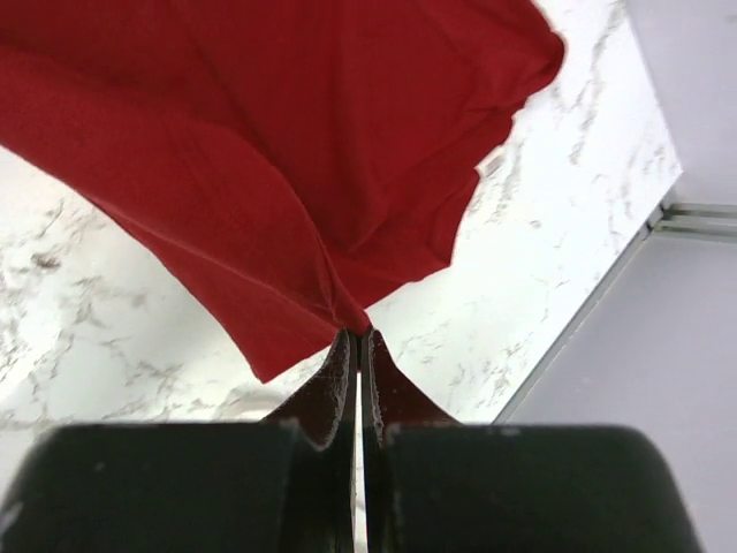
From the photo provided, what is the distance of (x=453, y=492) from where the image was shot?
0.03m

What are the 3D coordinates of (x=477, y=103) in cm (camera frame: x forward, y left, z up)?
(32.8, -8.1, 12.8)

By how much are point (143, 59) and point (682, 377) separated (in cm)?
49.2

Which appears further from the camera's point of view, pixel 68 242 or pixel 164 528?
pixel 68 242

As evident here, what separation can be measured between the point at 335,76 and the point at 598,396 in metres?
0.39

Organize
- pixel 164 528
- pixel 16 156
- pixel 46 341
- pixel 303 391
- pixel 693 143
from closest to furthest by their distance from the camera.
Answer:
pixel 164 528 → pixel 303 391 → pixel 16 156 → pixel 46 341 → pixel 693 143

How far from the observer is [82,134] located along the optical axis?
0.23m

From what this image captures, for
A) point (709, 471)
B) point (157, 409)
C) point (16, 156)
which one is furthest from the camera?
point (709, 471)

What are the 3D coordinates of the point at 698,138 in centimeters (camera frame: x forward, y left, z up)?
(45.2, -33.7, 14.1)

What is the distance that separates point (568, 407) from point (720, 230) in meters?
0.26

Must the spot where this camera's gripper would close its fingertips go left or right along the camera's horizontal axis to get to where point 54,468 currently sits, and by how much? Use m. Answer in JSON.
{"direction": "left", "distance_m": 0.021}

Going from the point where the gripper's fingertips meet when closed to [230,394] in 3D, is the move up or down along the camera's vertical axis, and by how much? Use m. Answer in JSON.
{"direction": "down", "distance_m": 0.058}

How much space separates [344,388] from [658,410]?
16.57 inches

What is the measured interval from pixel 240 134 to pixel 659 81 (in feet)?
1.36

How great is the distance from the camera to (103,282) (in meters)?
0.25

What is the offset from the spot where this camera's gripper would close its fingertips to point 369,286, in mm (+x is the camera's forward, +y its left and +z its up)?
(170, -4, 15)

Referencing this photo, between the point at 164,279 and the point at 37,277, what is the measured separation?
0.06 meters

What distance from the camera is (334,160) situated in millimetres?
293

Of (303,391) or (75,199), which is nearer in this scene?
(303,391)

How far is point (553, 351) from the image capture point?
1.580 ft

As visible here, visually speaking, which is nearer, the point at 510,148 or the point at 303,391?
the point at 303,391

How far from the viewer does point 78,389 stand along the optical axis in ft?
0.85

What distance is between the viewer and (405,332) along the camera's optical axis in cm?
35.9

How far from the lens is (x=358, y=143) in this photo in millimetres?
295

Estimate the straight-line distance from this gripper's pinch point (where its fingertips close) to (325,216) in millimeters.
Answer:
162

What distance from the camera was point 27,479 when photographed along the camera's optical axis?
32 millimetres

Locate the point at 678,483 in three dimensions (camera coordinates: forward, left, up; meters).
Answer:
(0.354, -0.248, -0.163)
